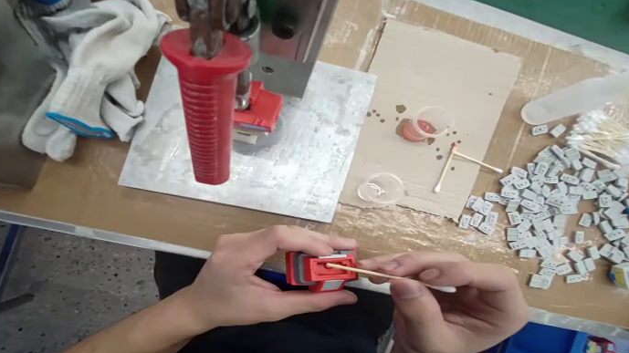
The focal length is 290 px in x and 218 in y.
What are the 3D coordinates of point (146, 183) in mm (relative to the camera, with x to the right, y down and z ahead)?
(-152, 9, 249)

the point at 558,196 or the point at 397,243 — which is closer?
the point at 397,243

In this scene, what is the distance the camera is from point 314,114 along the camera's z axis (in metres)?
0.290

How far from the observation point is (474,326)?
0.151 meters

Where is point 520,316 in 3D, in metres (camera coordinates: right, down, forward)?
(0.111, 0.100, 0.147)

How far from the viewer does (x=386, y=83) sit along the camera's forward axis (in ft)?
1.063

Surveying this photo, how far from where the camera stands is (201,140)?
0.378ft

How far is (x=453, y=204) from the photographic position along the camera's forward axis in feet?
1.033

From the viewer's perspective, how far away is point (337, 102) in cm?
29.7

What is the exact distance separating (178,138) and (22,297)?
1.158 metres

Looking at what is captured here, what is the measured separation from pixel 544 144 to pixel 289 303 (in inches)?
14.24

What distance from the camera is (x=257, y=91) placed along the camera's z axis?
7.60 inches

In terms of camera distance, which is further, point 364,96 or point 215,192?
point 364,96

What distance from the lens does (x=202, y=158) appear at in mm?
127

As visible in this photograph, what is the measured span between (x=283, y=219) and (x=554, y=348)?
595mm

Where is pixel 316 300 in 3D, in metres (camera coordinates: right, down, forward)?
(0.001, 0.105, 0.170)

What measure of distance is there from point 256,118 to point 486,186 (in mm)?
270

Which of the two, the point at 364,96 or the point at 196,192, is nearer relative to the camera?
the point at 196,192

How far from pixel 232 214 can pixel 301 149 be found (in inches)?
4.15

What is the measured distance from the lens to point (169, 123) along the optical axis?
0.263 metres

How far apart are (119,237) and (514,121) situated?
0.442 meters
